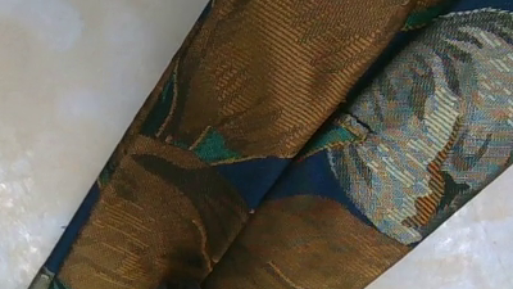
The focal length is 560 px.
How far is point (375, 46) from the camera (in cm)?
11.4
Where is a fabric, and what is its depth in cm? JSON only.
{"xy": [394, 49], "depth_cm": 11.5}
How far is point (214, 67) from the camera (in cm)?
12.1
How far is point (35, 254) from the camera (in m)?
0.15
